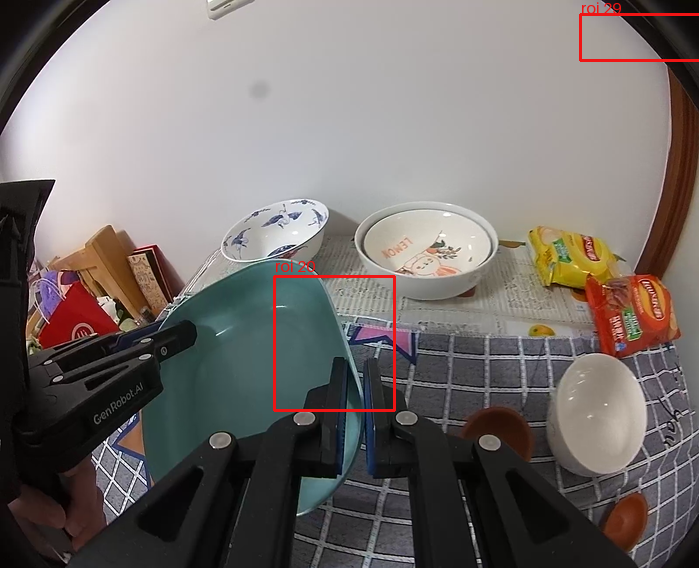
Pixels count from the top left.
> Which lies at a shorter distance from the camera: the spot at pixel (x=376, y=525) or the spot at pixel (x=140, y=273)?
spot at pixel (x=376, y=525)
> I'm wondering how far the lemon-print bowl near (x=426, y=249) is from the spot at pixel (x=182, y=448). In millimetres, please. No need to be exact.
400
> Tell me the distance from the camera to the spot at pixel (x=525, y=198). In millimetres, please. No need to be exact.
370
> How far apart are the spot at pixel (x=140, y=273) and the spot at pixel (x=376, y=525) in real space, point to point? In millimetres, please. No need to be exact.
899
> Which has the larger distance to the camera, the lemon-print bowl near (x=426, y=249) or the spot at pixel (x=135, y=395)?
lemon-print bowl near (x=426, y=249)
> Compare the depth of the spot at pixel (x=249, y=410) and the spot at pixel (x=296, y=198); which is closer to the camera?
spot at pixel (x=249, y=410)
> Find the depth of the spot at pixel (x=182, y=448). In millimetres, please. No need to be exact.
121
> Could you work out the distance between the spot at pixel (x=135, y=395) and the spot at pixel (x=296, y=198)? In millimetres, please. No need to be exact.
456
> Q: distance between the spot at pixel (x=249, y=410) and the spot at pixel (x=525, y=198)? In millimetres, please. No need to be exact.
482
